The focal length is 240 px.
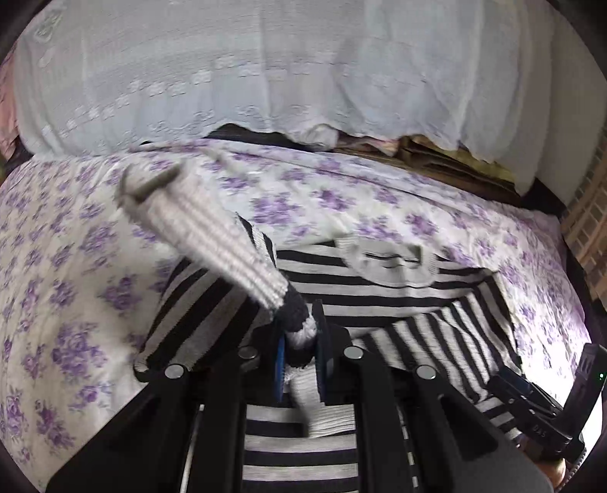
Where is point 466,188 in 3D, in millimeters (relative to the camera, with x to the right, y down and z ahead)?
(439, -158, 513)

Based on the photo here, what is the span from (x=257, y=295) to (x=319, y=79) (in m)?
0.49

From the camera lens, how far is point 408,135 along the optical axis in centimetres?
46.8

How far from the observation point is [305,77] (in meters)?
0.40

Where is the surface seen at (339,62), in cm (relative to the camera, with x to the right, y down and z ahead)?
(7.7, -37.9, 37.4)

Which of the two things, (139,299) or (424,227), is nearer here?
(139,299)

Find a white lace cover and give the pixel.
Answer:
[264, 67]

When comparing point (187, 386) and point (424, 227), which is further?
point (424, 227)

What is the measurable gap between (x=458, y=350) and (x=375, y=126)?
0.46 metres

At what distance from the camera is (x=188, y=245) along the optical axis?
67 millimetres

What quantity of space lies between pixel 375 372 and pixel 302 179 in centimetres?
34.6

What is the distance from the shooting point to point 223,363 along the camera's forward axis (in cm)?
6.8

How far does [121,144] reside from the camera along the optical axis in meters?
0.45

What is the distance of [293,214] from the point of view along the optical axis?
344 mm

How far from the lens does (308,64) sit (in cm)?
38.3

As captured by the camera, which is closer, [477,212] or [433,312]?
[433,312]

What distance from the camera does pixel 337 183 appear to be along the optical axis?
374mm

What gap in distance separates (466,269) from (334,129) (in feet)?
1.31
